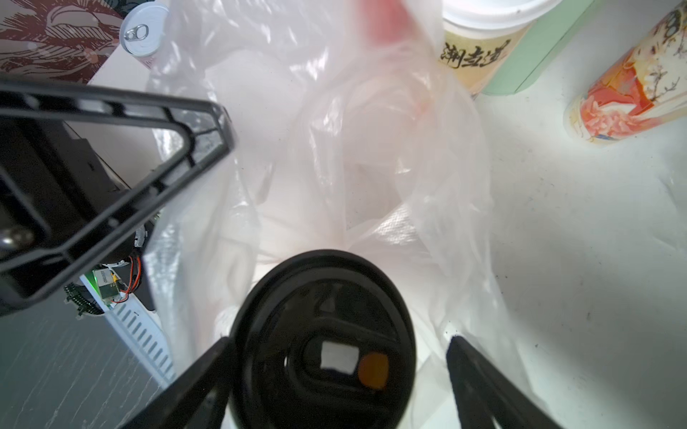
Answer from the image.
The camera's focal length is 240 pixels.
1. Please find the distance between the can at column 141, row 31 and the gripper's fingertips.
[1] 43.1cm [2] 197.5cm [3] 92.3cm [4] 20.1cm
[1]
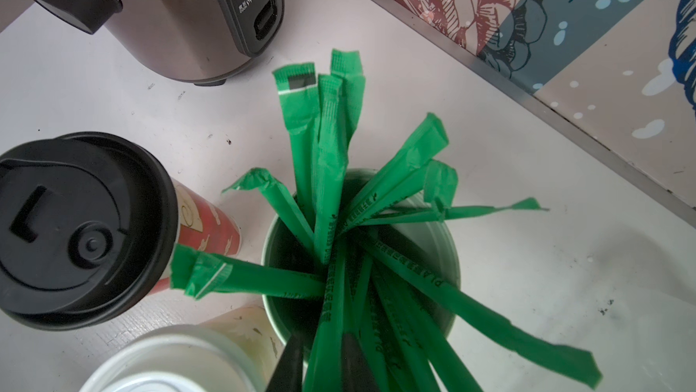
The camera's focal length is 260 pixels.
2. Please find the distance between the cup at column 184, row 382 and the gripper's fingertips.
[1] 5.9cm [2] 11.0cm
[1]
